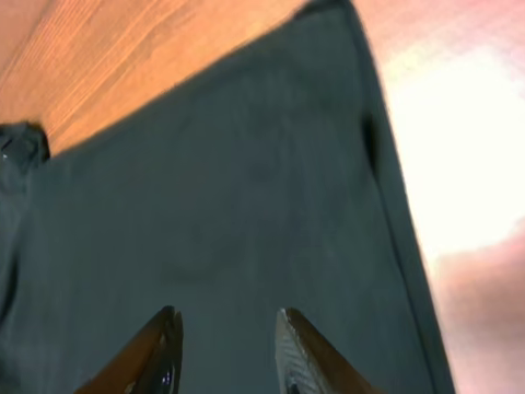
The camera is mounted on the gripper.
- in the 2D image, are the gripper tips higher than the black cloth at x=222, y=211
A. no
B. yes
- A
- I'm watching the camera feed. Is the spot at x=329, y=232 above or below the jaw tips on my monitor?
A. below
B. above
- B
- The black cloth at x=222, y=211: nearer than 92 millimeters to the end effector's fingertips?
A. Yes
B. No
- B
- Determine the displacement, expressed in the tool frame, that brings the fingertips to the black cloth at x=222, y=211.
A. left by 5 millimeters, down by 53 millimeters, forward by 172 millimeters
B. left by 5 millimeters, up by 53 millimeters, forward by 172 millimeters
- A
